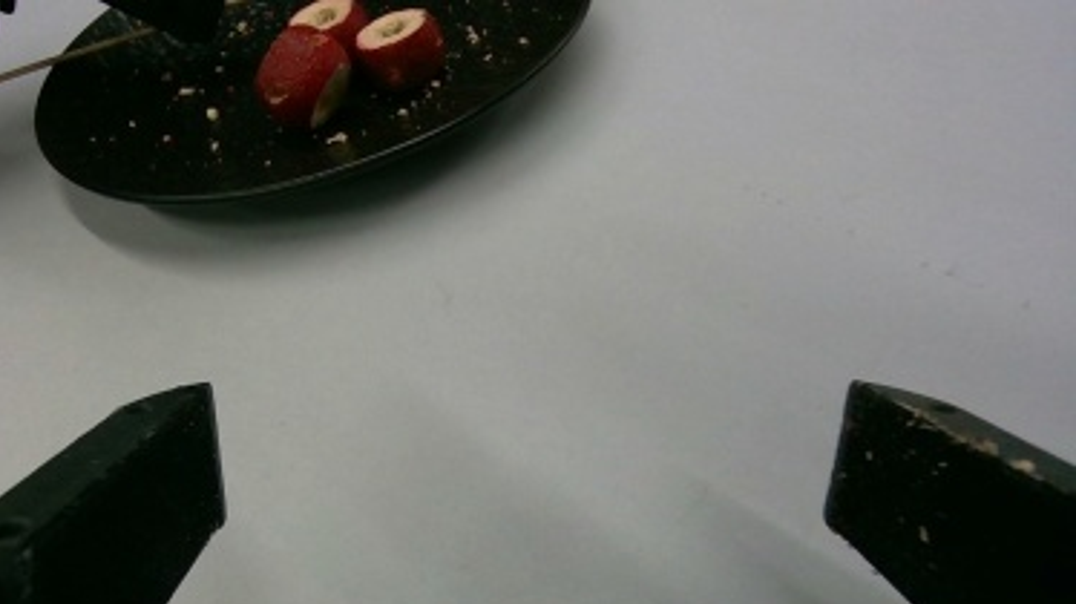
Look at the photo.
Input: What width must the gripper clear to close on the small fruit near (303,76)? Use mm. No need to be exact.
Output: Approximately 29 mm.
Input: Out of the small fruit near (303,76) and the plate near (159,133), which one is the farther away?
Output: The plate.
